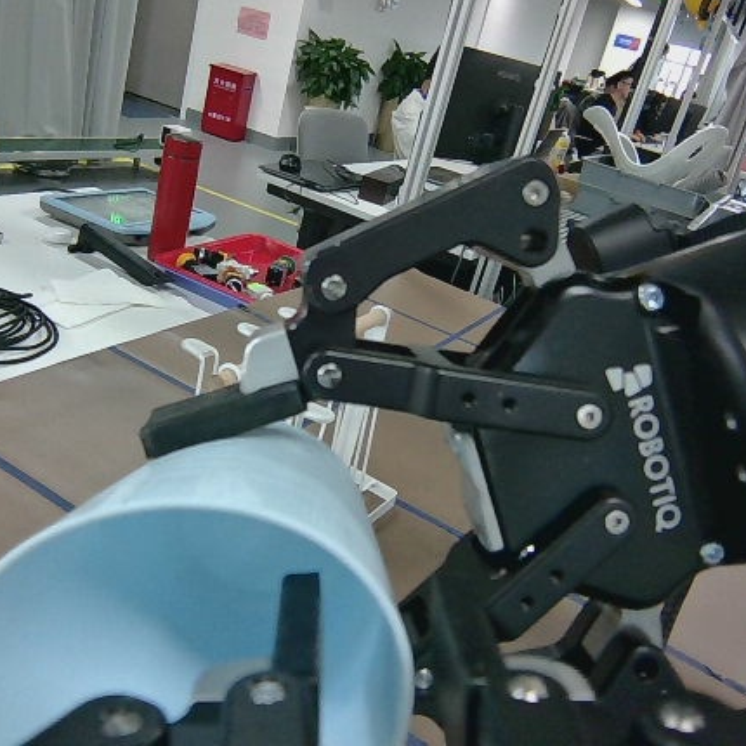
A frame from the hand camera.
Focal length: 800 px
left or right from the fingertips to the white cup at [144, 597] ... Left
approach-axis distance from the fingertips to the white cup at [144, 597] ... 2.3 centimeters
